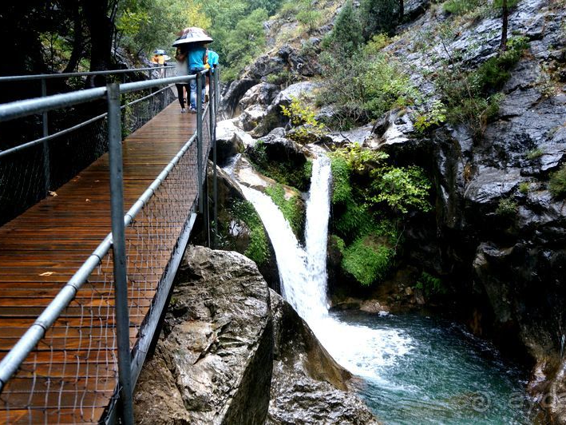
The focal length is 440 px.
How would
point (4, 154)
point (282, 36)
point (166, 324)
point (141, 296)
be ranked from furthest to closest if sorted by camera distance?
point (282, 36)
point (166, 324)
point (4, 154)
point (141, 296)

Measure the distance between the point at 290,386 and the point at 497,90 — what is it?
366 inches

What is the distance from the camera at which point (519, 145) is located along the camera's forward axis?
9.53 meters

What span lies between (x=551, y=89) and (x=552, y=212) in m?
3.73

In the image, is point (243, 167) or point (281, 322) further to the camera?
point (243, 167)

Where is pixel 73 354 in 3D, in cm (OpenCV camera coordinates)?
(-105, 71, 225)

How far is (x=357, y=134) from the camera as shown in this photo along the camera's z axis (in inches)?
566

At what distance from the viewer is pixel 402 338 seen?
9.66 m

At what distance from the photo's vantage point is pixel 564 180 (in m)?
8.10

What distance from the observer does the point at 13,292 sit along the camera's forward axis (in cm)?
284

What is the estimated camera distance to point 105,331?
2.35m

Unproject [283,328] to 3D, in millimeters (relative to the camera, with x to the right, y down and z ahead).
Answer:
(3, 1669, 6346)

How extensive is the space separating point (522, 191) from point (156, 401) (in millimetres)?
8121

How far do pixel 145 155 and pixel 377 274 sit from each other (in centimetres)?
706

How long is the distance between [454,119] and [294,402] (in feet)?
27.0

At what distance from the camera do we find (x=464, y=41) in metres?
13.7

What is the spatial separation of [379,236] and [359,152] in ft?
7.89

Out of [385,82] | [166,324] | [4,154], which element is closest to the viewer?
[4,154]

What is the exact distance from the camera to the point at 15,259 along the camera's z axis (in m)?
3.39

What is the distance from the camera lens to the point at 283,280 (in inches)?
406

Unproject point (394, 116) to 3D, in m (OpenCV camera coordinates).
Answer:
(3.24, -2.79, 12.71)

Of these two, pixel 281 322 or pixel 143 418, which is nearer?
pixel 143 418

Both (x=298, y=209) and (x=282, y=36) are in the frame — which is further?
(x=282, y=36)
